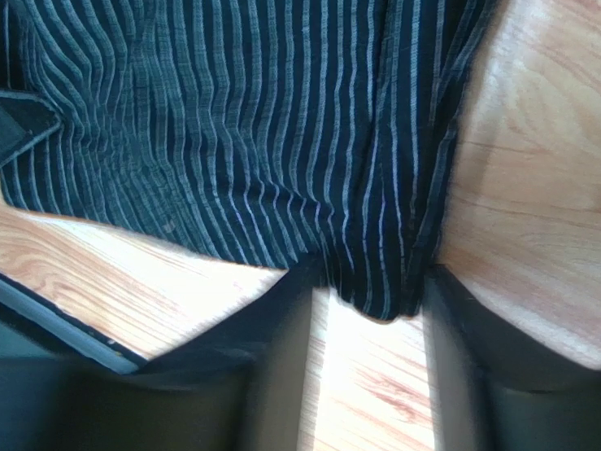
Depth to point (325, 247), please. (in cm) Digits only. 15.6
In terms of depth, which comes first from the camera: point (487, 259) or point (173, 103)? point (487, 259)
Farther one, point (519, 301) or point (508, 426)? point (519, 301)
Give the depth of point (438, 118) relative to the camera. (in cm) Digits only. 12.4
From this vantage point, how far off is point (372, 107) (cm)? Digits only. 13.3
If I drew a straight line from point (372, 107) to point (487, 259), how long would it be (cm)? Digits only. 5.2
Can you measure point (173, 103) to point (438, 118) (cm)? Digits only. 8.5
